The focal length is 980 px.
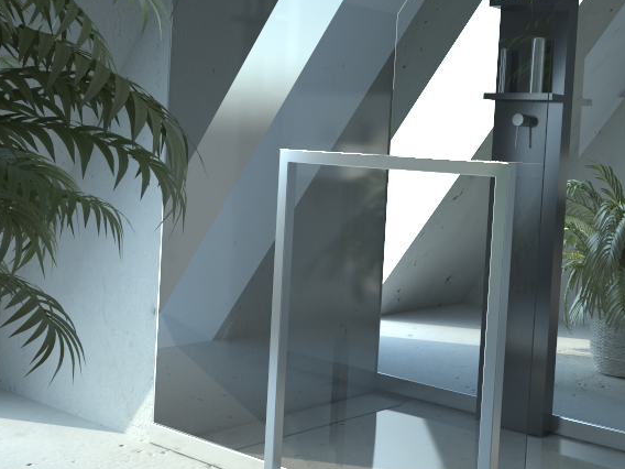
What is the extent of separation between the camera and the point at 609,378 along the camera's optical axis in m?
2.95

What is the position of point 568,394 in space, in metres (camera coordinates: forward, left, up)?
(3.05, -0.81, -0.51)

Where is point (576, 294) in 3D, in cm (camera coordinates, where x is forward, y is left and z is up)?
(302, -83, -19)

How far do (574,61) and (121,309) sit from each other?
158cm

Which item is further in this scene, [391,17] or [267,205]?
[267,205]

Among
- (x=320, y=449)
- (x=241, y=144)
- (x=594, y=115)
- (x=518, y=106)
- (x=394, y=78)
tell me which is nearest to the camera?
(x=518, y=106)

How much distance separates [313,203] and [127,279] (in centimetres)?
78

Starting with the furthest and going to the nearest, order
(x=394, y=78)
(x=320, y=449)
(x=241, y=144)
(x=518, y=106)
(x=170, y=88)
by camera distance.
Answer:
(x=170, y=88) > (x=241, y=144) > (x=320, y=449) > (x=394, y=78) > (x=518, y=106)

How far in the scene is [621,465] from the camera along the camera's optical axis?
280 centimetres

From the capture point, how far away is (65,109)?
119 centimetres

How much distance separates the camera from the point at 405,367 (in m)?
2.22

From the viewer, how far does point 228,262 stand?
2.62 metres

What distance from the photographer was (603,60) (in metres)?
2.93

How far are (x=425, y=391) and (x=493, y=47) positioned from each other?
77 cm

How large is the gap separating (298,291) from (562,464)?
99cm

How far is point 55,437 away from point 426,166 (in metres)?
1.49

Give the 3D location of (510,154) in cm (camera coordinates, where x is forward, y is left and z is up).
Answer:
(201, -41, 17)

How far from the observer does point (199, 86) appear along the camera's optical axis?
2685 millimetres

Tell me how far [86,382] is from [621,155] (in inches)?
69.9

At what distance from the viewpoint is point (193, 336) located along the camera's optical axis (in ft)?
8.96

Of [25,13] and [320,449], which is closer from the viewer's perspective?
[320,449]

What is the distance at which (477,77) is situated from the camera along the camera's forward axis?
2.06 metres
